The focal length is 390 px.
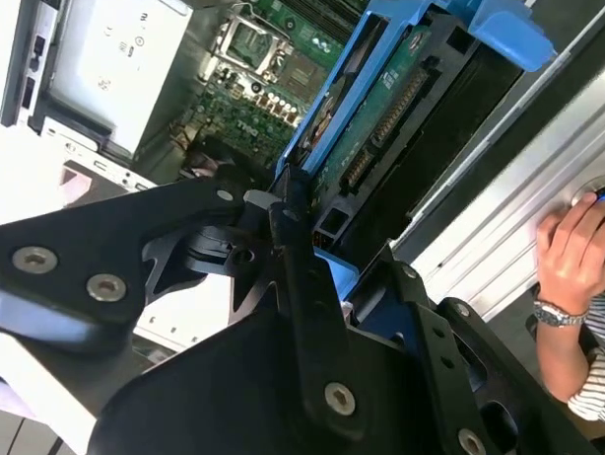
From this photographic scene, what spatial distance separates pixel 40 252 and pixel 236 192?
5.8 cm

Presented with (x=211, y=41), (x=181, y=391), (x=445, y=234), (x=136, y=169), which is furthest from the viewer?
(x=445, y=234)

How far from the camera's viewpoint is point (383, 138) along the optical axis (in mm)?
119

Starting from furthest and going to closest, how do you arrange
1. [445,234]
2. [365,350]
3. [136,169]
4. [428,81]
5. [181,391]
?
[445,234] > [136,169] > [428,81] > [365,350] > [181,391]

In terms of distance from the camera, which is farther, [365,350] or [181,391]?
[365,350]

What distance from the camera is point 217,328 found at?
2.199 feet

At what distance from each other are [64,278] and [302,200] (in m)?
0.08

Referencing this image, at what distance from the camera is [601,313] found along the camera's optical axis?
788 mm

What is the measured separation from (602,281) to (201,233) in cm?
57.1

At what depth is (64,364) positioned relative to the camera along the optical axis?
0.215ft

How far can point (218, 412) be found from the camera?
0.206ft

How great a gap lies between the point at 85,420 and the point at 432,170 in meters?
0.11

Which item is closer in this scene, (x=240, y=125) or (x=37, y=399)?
(x=37, y=399)

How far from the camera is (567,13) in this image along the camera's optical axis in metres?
0.32

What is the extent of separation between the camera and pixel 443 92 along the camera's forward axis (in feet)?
0.36

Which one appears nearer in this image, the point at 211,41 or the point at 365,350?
the point at 365,350

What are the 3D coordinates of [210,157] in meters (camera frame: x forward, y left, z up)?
(0.394, 0.093, 0.071)

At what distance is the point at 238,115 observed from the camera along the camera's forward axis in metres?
0.46

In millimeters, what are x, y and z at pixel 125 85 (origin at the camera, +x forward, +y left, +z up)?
(305, 139, 111)

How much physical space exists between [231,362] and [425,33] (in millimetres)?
105

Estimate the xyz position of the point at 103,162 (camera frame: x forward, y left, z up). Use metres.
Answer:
(0.327, 0.167, 0.055)

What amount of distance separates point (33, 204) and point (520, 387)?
2.110 feet

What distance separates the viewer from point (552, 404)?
0.315ft
